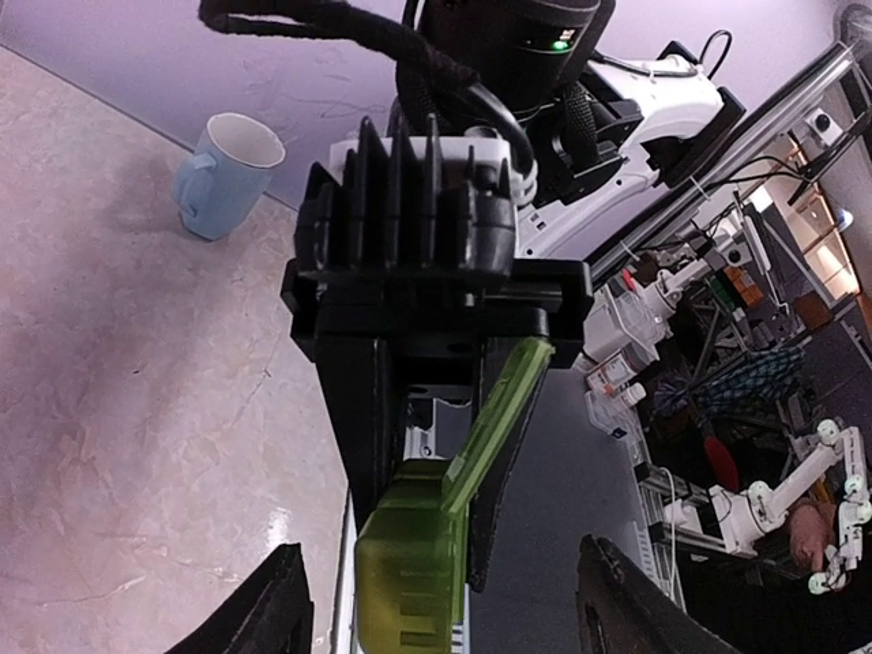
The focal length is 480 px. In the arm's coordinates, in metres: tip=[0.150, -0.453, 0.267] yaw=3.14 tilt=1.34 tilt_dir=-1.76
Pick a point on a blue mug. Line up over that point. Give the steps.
Blue mug: at (220, 184)
Where the gripper would land: (443, 566)
Offset right in the image ≈ -0.112 m
Offset up in the image ≈ 0.340 m
Image right, in the arm's axes = (cos(yaw), sin(yaw)) = (cos(3.14), sin(3.14)) = (-1.000, 0.002)
Image up, in the arm's axes = (-sin(yaw), cos(yaw)) = (-0.002, -1.000)
Move = offset right · image right + offset up · image up = -0.112 · (-1.000, 0.002) + 0.340 · (-0.002, -1.000) = (0.111, -0.340) m
New position = tip + move = (0.150, -0.453) + (0.111, -0.340) = (0.261, -0.793) m
Length of the move = √(0.111² + (-0.340)²) = 0.358 m
Lined up before moving (within 0.02 m)? 0.358 ≥ 0.02, so no
